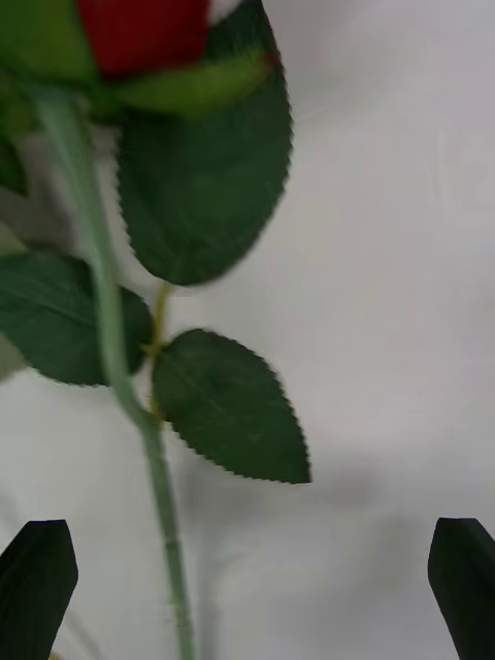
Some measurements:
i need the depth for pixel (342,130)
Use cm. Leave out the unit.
9.9
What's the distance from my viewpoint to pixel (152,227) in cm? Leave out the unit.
11.1
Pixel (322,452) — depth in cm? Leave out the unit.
11.7
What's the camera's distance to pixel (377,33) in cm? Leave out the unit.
9.4
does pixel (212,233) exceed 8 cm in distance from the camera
yes
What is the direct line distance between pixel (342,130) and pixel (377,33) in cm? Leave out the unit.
2.2
